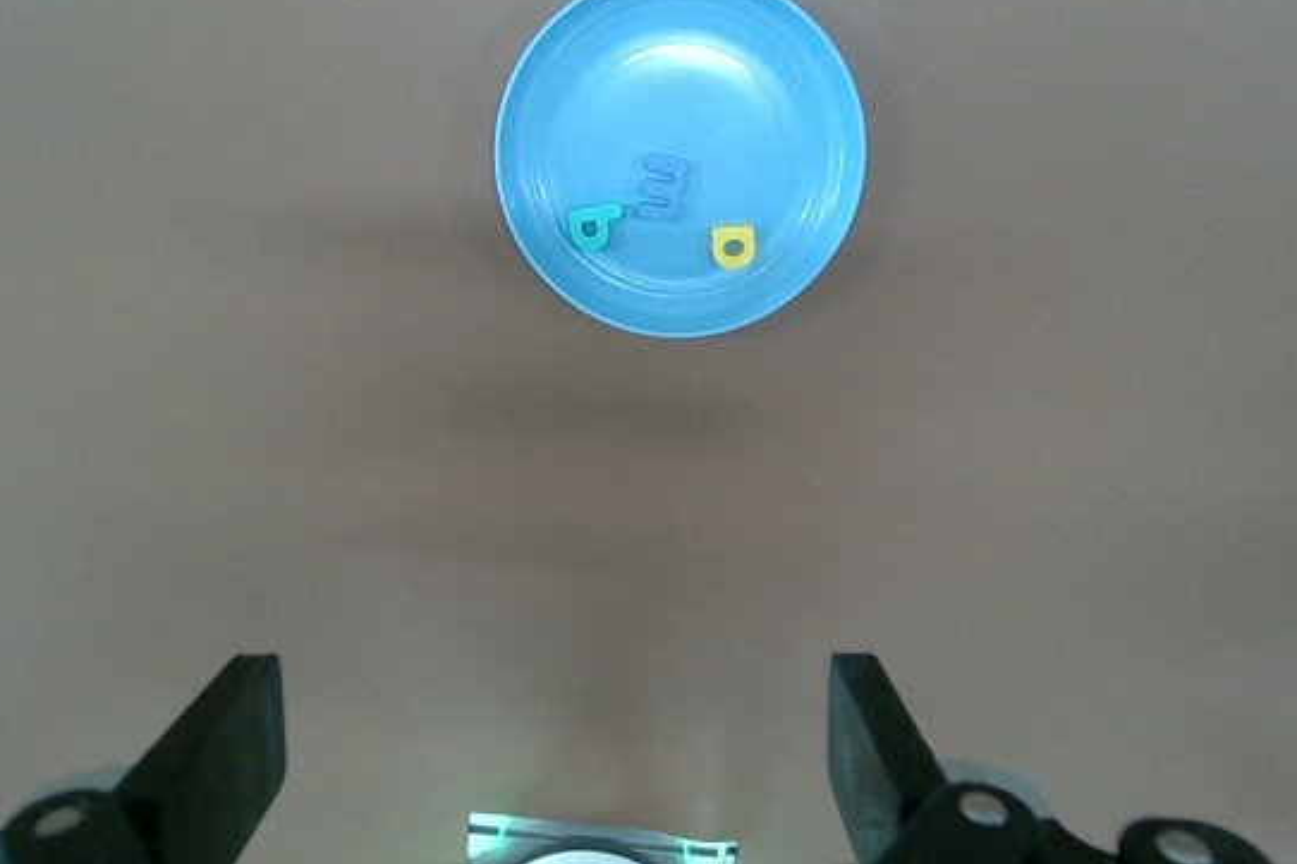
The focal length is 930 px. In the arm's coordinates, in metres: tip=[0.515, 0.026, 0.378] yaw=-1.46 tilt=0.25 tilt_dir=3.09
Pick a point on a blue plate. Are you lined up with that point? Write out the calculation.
Blue plate: pixel (683, 144)
Spot straight below the gripper: (624, 215)
Gap right in the image ≈ 0.033 m
Gap up in the image ≈ 0.039 m
Image right, in the arm's axes = (cos(yaw), sin(yaw)) = (cos(-1.46), sin(-1.46)) = (0.111, -0.994)
Image up, in the arm's axes = (-sin(yaw), cos(yaw)) = (0.994, 0.111)
Move = gap right × image right + gap up × image up = 0.033 × (0.111, -0.994) + 0.039 × (0.994, 0.111) = (0.042, -0.028) m
Goal = tip + move = (0.515, 0.026) + (0.042, -0.028) = (0.557, -0.002) m
Length of the move = √(0.042² + (-0.028)²) = 0.050 m
Lined up (within 0.02 m)? 0.050 ≥ 0.02, so no
